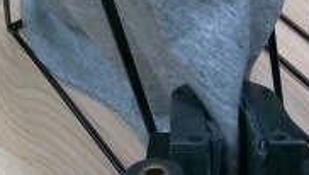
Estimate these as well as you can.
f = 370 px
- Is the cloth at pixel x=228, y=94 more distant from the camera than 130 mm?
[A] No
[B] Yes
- [A]
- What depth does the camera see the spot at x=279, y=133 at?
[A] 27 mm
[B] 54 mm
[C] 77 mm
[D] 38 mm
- [C]
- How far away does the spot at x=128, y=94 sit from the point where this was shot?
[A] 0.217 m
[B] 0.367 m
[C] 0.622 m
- [A]
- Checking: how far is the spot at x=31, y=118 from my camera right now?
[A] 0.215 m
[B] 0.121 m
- [A]
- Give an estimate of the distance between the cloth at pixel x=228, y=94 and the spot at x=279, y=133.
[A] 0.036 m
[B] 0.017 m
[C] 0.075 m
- [B]
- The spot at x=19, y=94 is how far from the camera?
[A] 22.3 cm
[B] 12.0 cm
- [A]
